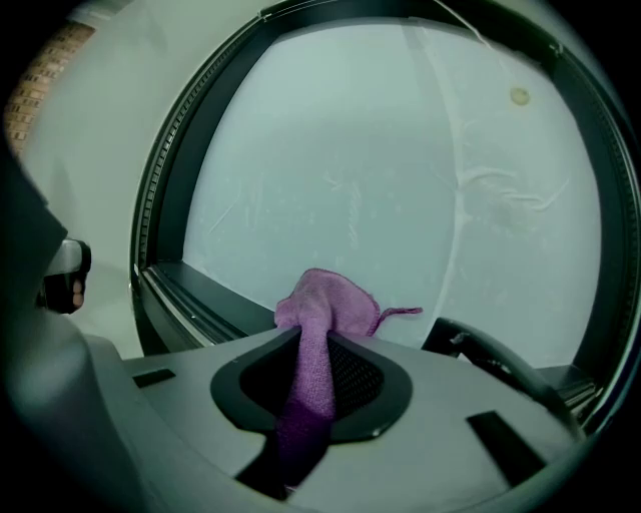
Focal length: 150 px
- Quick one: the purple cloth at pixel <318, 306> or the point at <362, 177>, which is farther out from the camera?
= point at <362, 177>
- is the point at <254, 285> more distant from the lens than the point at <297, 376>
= Yes.
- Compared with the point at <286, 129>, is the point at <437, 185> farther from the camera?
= No.
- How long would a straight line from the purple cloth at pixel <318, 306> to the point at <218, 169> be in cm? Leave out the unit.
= 26.3
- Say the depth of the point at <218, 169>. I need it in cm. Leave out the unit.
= 20.3
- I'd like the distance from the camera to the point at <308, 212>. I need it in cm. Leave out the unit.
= 15.5
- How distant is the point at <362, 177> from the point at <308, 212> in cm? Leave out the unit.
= 6.5
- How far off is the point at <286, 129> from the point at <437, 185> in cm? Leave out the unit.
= 19.0
